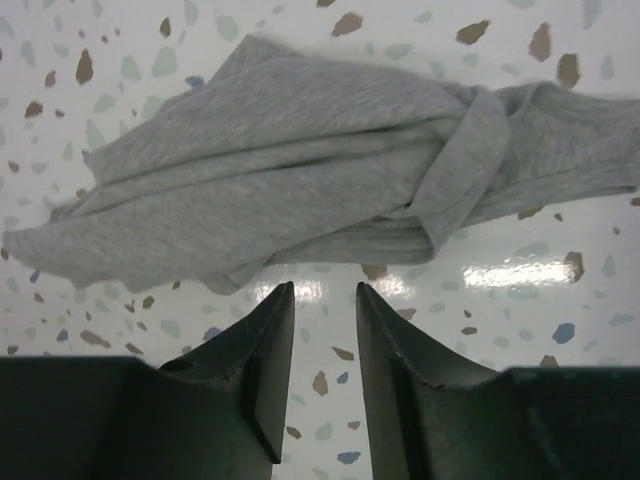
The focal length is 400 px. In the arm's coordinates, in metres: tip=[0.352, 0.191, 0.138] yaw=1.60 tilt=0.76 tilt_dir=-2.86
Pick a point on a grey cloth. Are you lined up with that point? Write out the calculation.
Grey cloth: at (296, 159)
Going straight down, the gripper lands at: (364, 250)
Gap right in the picture ~ -0.033 m
Gap up in the picture ~ 0.055 m
Picture right, in the arm's axes = (cos(yaw), sin(yaw)) = (cos(1.60), sin(1.60)) = (-0.029, 1.000)
Picture up, in the arm's axes = (-sin(yaw), cos(yaw)) = (-1.000, -0.029)
Move = gap right * picture right + gap up * picture up = -0.033 * (-0.029, 1.000) + 0.055 * (-1.000, -0.029) = (-0.054, -0.035) m
Goal = tip + move = (0.352, 0.191) + (-0.054, -0.035) = (0.298, 0.156) m
Length of the move = sqrt((-0.054)**2 + (-0.035)**2) = 0.064 m
Lined up (within 0.02 m)? 0.064 >= 0.02, so no
